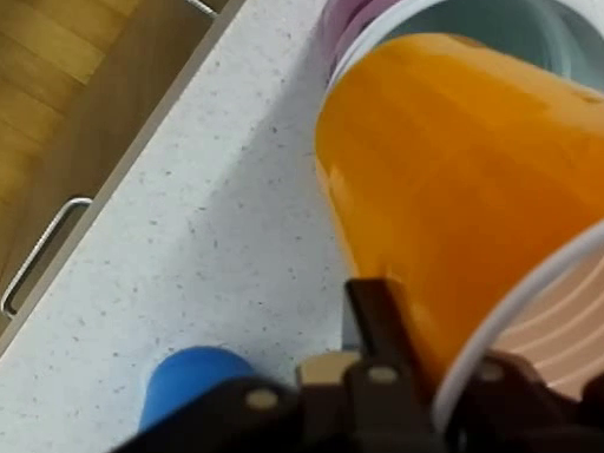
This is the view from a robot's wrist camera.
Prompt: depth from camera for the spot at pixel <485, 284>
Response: 12.9 cm

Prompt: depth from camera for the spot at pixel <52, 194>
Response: 105.3 cm

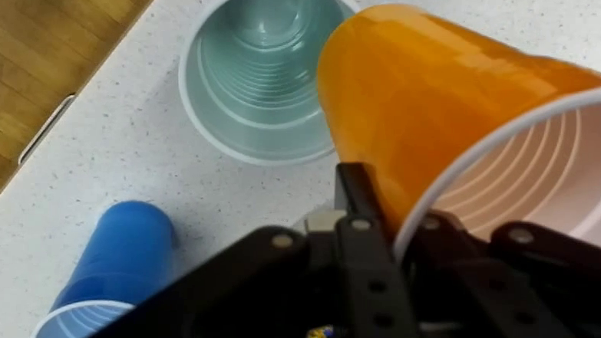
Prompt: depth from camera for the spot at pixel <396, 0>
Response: 36.9 cm

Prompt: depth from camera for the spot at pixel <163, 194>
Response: 43.0 cm

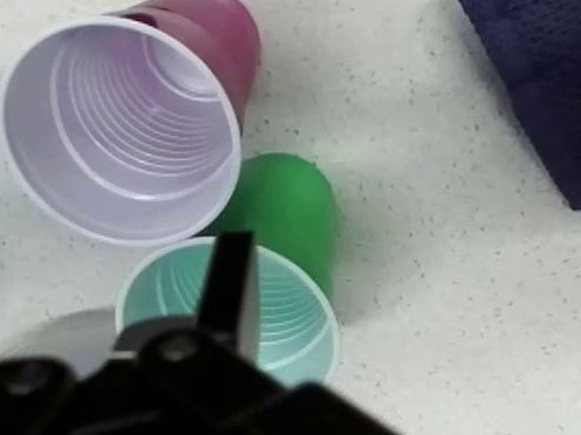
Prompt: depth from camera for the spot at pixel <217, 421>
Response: 10.0 cm

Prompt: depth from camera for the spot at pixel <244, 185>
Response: 41.5 cm

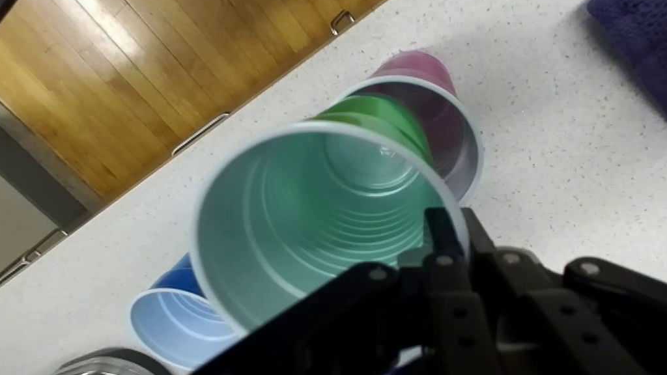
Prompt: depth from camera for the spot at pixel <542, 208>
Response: 38.6 cm

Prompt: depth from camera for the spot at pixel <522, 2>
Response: 31.8 cm

